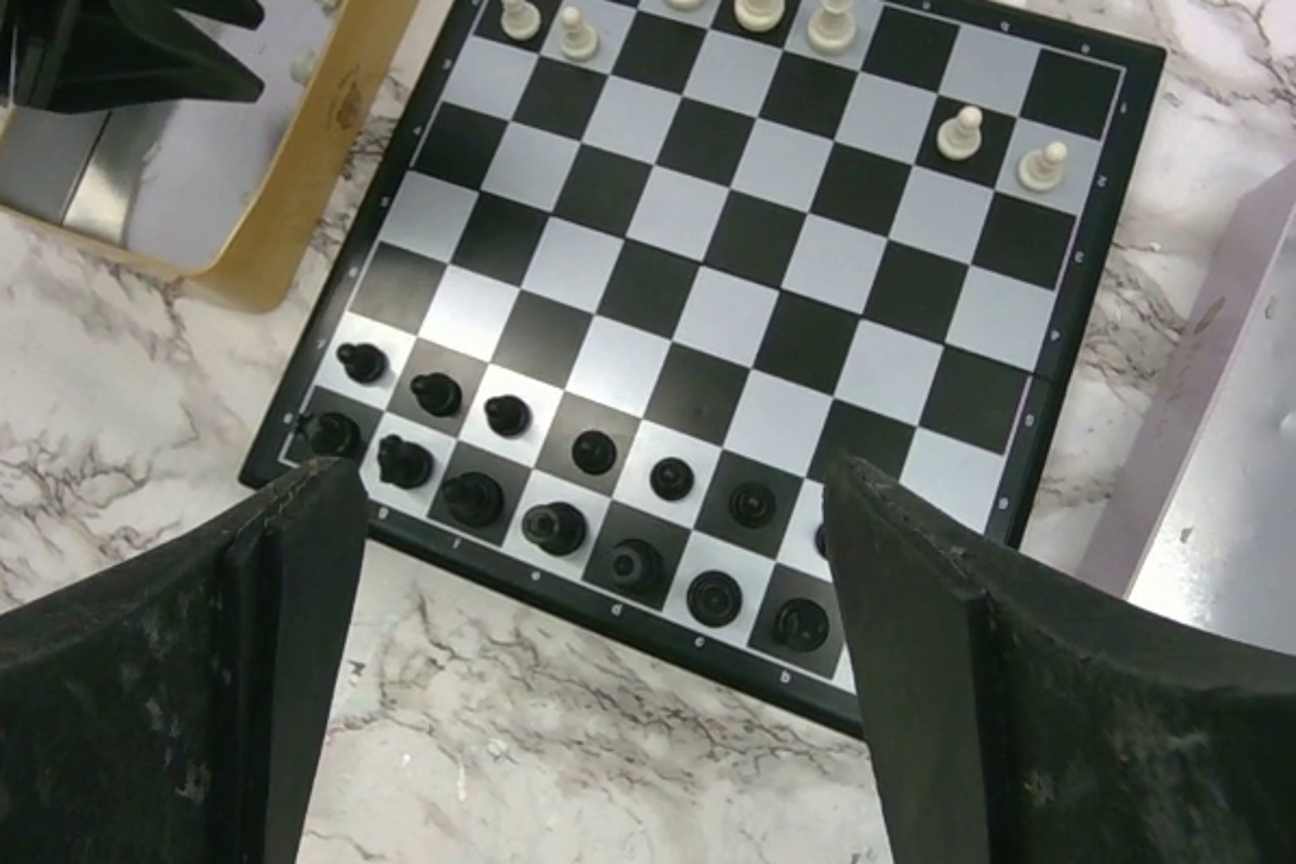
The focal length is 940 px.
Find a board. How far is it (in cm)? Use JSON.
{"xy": [677, 245], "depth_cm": 36.6}
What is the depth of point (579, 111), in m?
0.38
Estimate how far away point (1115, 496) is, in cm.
33.9
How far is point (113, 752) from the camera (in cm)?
7.8
